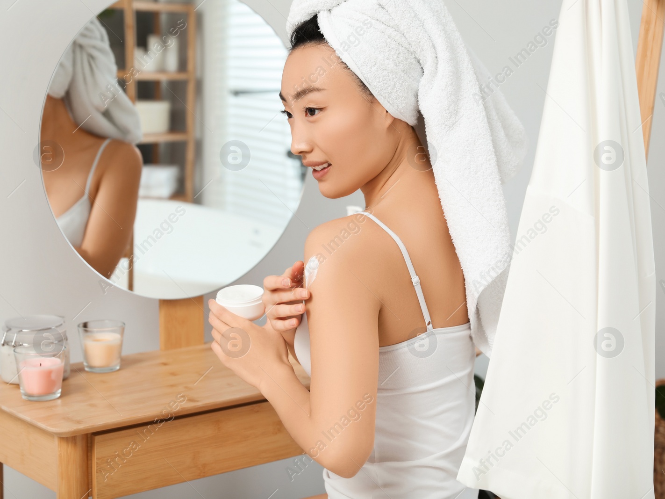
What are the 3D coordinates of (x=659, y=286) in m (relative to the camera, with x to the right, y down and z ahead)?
(1.19, 0.13, 2.35)

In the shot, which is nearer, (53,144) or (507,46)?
(53,144)

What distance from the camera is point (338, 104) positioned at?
899 millimetres

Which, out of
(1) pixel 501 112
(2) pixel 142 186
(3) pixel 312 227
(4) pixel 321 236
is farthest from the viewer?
(3) pixel 312 227

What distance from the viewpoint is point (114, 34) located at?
138cm

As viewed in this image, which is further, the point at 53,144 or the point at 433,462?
the point at 53,144

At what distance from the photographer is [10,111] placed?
1371 millimetres

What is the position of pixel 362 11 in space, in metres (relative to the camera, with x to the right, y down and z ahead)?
(0.04, -0.32, 0.88)

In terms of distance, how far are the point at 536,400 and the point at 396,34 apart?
512mm

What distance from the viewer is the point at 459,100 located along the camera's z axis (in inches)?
35.5

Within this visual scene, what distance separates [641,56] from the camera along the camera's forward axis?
49.0 inches

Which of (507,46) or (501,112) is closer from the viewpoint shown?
(501,112)

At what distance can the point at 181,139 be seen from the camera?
1506 mm

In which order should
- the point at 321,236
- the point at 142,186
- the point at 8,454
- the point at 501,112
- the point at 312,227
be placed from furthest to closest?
1. the point at 312,227
2. the point at 142,186
3. the point at 8,454
4. the point at 501,112
5. the point at 321,236

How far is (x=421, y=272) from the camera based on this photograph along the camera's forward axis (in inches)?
34.5

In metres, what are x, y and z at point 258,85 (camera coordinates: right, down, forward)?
(-0.18, -0.40, 1.58)

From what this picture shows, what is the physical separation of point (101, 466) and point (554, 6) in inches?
72.4

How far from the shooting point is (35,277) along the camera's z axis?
144 centimetres

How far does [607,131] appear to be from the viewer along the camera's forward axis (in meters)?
0.70

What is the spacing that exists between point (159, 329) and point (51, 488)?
0.50 metres

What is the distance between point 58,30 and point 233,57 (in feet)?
1.27

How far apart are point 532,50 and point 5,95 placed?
1521 millimetres

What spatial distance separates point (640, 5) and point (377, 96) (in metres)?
1.64
